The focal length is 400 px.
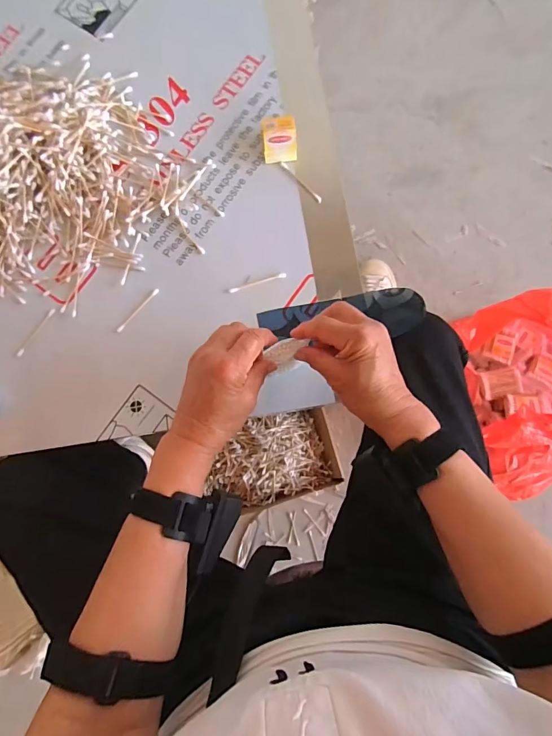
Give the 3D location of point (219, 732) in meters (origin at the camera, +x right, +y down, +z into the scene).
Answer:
(-0.028, 0.180, 0.196)

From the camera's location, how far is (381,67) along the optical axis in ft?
3.30

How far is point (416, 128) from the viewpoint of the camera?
3.214 ft

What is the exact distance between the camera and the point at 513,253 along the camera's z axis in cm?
93.5

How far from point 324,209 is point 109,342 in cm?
31.3

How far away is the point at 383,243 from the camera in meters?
0.96

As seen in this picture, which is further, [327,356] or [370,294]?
[370,294]

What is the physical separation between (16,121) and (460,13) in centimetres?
116.5

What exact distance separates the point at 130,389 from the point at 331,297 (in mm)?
267

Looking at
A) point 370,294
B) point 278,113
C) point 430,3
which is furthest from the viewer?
point 430,3

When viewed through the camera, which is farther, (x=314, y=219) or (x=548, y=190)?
(x=548, y=190)

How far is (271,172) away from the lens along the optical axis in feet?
1.66

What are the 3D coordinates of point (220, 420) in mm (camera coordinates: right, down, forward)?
(-47, 44, 337)

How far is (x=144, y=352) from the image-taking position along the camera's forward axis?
48.2cm

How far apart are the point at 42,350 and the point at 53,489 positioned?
16.5 cm

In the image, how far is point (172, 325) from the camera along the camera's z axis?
482 mm

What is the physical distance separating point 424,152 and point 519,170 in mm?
232

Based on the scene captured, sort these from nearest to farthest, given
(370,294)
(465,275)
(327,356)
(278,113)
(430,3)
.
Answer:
(327,356) → (370,294) → (278,113) → (465,275) → (430,3)

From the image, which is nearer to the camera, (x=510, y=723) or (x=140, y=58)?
(x=510, y=723)

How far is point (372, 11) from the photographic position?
1.04 m

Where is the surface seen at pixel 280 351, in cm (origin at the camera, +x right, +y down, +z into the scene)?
(0.4, -1.6, 40.3)

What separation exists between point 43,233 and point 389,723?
578 millimetres

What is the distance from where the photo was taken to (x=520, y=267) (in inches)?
36.62
